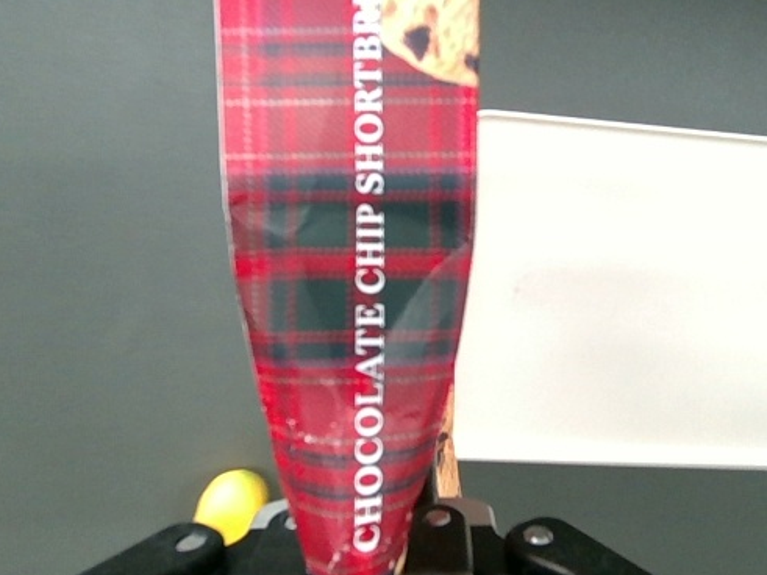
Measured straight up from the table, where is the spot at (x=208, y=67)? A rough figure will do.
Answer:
0 millimetres
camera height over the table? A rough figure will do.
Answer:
440 millimetres
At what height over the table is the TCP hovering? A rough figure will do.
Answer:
291 millimetres
